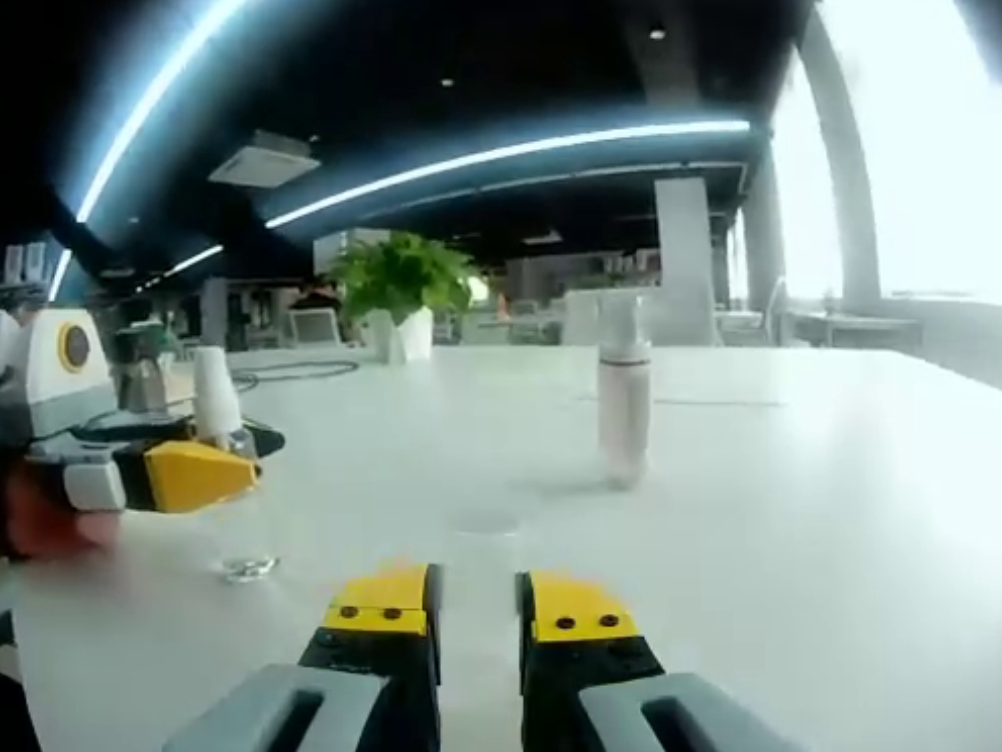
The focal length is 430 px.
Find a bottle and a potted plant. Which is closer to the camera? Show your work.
Bottle: at (625, 346), depth: about 25.1 cm
Potted plant: at (401, 279), depth: about 91.1 cm
Comparison: 25.1 < 91.1
Answer: bottle
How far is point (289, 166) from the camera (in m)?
3.613
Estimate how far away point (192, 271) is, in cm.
458.1
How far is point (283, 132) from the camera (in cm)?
309.1
